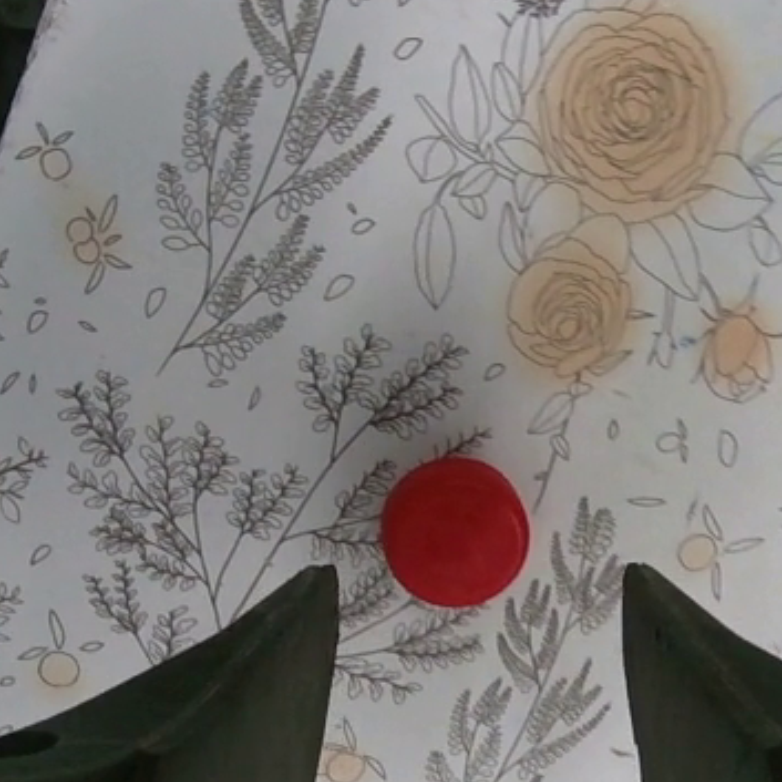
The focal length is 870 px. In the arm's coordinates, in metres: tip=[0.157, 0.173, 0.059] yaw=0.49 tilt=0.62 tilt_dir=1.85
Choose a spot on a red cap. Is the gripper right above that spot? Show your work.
Red cap: at (453, 517)
Going straight down, the gripper lands at: (455, 518)
Gap right in the picture ≈ 0.000 m
Gap up in the picture ≈ 0.000 m
Picture right, in the arm's axes = (cos(yaw), sin(yaw)) = (cos(0.49), sin(0.49)) = (0.882, 0.471)
Picture up, in the arm's axes = (-sin(yaw), cos(yaw)) = (-0.471, 0.882)
Move = gap right × picture right + gap up × picture up = 0.000 × (0.882, 0.471) + 0.000 × (-0.471, 0.882) = (0.000, 0.000) m
Goal = tip + move = (0.157, 0.173) + (0.000, 0.000) = (0.157, 0.173) m
Distance to move = √(0.000² + 0.000²) = 0.000 m
Lined up (within 0.02 m)? 0.000 < 0.02, so yes
